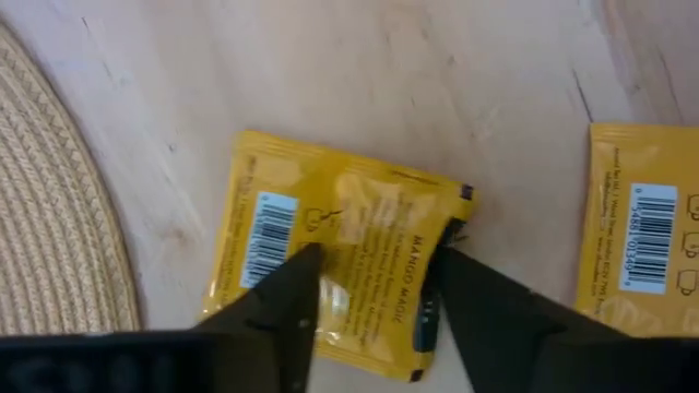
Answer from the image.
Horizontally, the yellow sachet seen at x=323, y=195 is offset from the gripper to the left.
